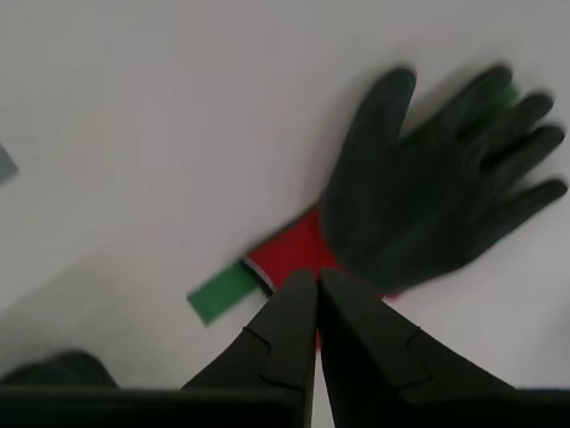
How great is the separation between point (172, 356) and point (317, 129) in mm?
192

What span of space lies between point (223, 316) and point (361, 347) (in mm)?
279

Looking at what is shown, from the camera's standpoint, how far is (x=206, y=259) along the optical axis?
33.6 centimetres

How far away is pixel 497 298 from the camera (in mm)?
358

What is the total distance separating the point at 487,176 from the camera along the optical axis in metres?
0.33

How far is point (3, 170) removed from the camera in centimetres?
31.8

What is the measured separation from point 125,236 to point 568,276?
12.80 inches

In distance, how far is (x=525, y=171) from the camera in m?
0.34

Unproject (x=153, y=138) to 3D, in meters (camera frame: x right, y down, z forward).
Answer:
(-0.092, -0.053, 0.329)

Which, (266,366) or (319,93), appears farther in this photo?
(319,93)

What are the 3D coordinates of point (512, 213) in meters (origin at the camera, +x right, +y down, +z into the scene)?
(0.155, -0.001, 0.334)

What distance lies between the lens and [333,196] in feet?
1.08

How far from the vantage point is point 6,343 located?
0.32 meters

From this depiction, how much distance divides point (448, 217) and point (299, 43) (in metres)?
0.16

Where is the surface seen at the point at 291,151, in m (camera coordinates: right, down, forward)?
(0.004, -0.045, 0.342)

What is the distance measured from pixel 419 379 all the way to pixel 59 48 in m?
0.34

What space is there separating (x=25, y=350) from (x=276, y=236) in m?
0.19

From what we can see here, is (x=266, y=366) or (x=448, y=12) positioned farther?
(x=448, y=12)

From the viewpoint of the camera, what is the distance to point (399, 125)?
33.1 cm

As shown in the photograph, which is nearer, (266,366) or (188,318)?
(266,366)

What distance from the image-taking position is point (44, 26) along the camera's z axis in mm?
319
